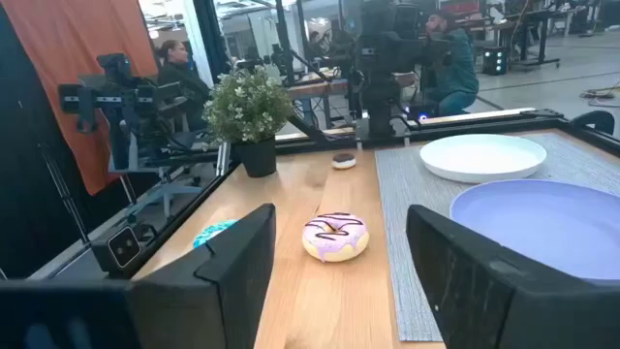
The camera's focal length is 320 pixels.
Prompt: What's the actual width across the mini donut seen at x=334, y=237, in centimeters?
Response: 8.0cm.

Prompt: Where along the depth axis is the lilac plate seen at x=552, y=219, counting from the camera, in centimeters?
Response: 37.5cm.

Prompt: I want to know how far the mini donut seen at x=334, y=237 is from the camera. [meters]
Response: 0.372m.

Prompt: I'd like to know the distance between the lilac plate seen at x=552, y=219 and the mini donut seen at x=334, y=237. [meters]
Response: 0.263m.

